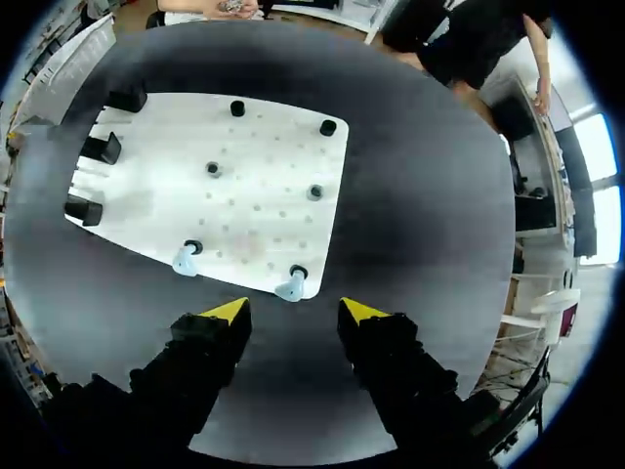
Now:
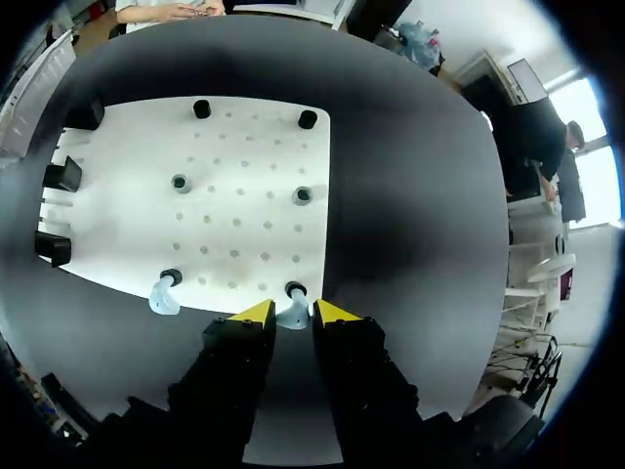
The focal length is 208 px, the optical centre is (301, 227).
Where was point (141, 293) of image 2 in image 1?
[162, 258]
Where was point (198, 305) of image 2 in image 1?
[213, 275]
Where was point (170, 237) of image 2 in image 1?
[197, 214]
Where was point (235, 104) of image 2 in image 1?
[267, 107]
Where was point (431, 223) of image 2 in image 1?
[433, 233]
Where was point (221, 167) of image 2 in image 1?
[249, 160]
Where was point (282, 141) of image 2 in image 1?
[304, 144]
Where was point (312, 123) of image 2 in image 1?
[331, 131]
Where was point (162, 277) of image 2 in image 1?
[186, 244]
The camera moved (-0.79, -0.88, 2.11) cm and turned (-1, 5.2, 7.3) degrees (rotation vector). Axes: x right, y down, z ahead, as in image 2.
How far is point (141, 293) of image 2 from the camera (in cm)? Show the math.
Same point in image 1: (162, 258)
Lens distortion: too large to triangulate
Estimated depth: about 10.7 cm
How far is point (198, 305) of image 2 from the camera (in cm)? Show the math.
Same point in image 1: (213, 275)
Lens distortion: too large to triangulate
Estimated depth: about 11.7 cm
